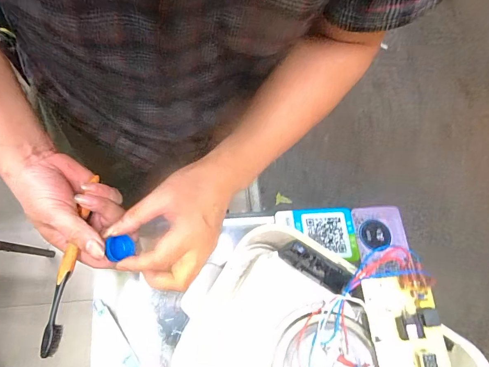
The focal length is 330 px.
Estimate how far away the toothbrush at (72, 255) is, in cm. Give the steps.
Edges: (91, 178), (47, 358)
True span across the view ≈ 19.0 cm
Span in the image = sqrt((91 - 47)^2 + (358 - 178)^2) = 185 px
Distance = focal length * true span / span in the image = 330 * 19.0 / 185 = 33.9 cm
